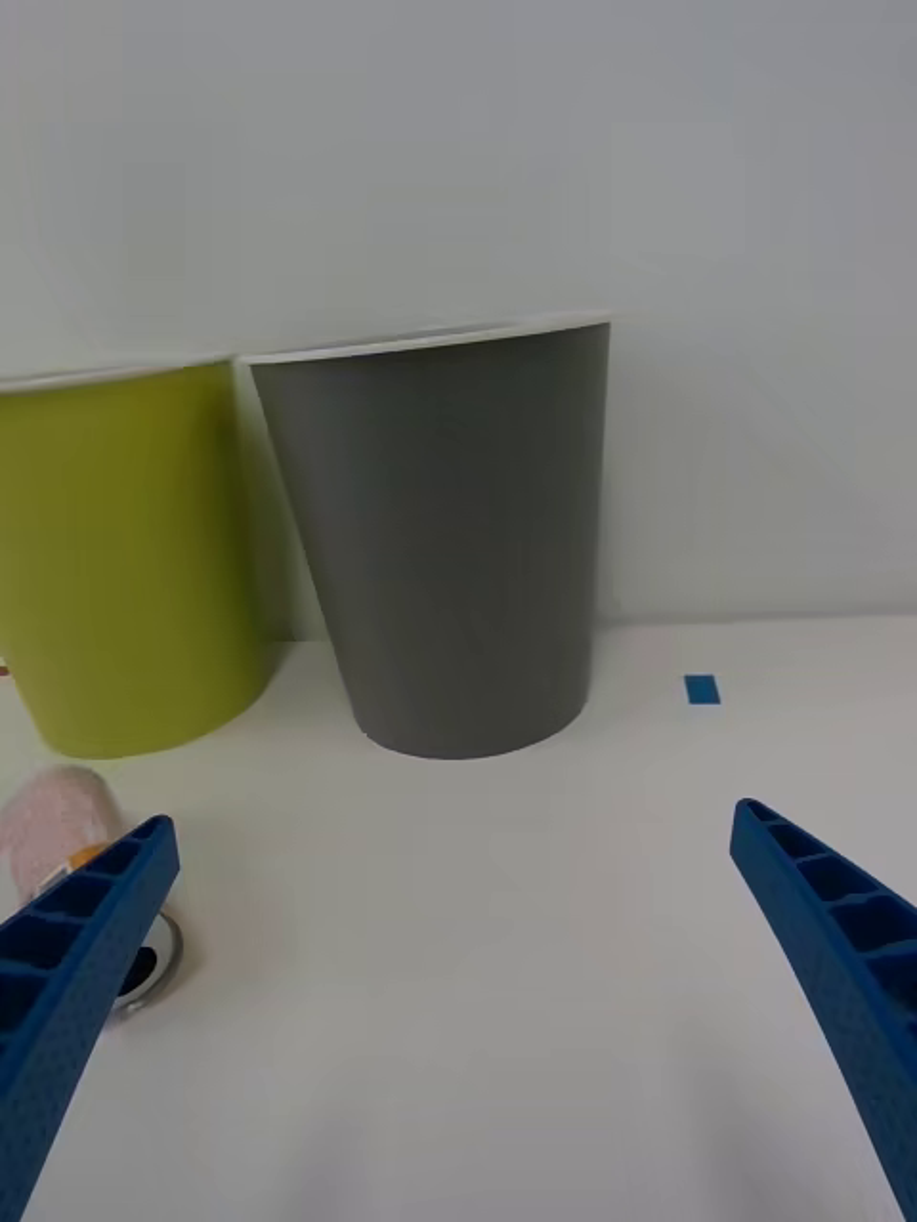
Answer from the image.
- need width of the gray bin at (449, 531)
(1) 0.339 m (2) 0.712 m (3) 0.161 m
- 3
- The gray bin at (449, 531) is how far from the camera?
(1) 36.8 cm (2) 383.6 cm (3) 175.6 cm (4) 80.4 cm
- 1
